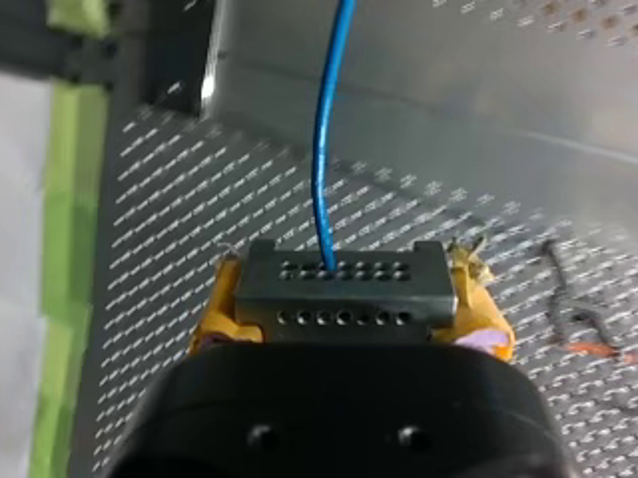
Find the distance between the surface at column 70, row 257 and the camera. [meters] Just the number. 0.549
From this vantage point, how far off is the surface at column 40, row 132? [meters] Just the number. 0.517
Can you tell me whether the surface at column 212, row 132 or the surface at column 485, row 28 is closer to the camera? surface at column 485, row 28
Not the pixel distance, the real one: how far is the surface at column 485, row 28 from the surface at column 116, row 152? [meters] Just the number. 0.306
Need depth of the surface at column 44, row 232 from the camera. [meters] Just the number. 0.546
